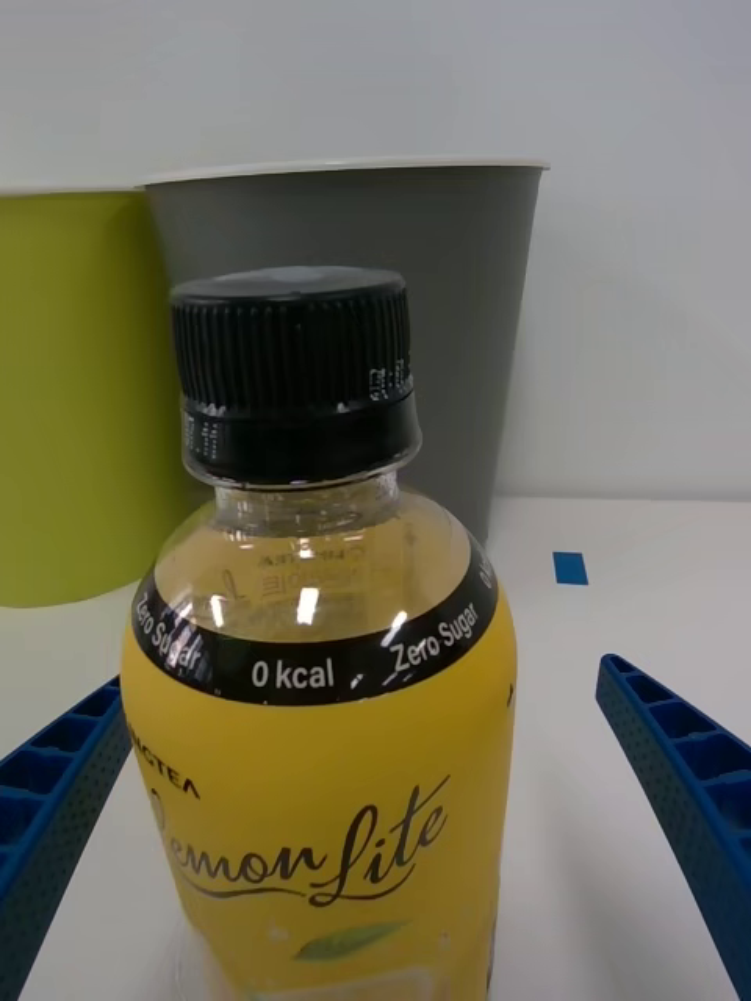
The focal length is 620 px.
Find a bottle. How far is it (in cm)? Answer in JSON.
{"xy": [319, 707], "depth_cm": 7.1}
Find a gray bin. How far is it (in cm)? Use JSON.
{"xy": [462, 247], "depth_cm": 25.4}
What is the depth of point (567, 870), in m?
0.214
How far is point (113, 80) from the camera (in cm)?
39.5
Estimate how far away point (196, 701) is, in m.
0.074
